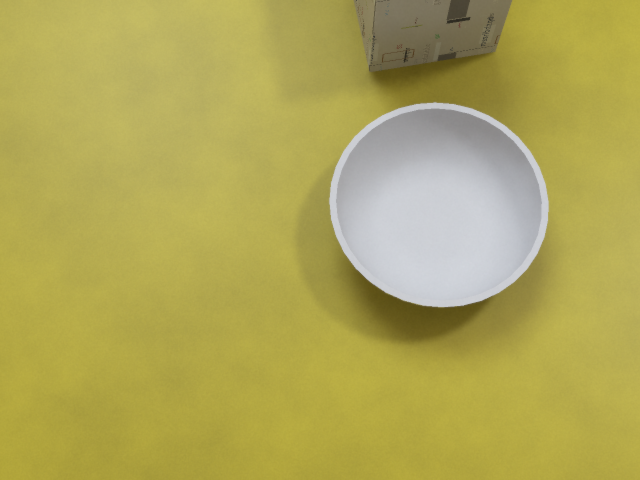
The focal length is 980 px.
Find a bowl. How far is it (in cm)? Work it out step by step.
Pixel: (439, 205)
Opposite edges: (330, 205), (547, 205)
Apparent size = 547 - 330 = 217 px
Real size ≈ 9.8 cm
Distance = focal length * real size / apparent size = 980 * 9.8 / 217 = 44.3 cm
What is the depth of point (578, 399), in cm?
44.5
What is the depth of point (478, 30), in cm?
47.8
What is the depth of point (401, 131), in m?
0.469
